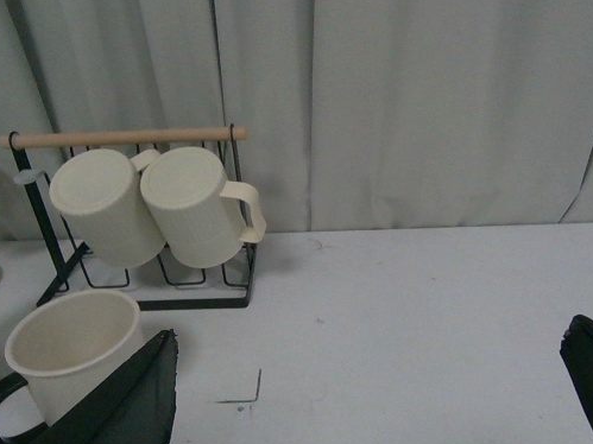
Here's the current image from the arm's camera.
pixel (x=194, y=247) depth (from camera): 457 millimetres
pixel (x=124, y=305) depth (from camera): 387 millimetres
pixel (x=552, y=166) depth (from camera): 564 millimetres
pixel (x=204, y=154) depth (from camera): 439 millimetres
